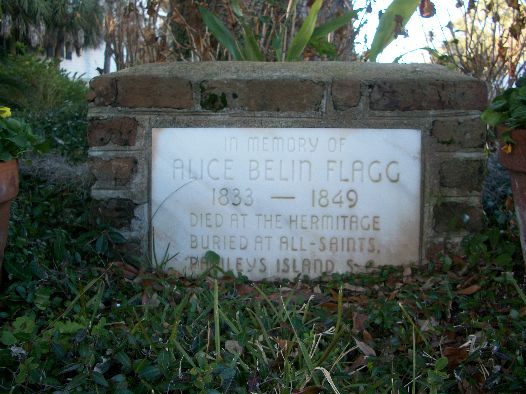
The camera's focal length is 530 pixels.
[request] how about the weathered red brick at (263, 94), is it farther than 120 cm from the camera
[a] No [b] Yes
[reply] a
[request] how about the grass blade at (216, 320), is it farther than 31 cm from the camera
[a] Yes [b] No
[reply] a
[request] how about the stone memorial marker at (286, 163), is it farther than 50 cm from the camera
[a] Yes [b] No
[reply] a
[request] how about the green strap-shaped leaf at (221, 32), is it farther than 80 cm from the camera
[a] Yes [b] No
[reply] a
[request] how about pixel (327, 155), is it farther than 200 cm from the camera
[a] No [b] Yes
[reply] a
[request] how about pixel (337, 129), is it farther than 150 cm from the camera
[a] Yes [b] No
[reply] b
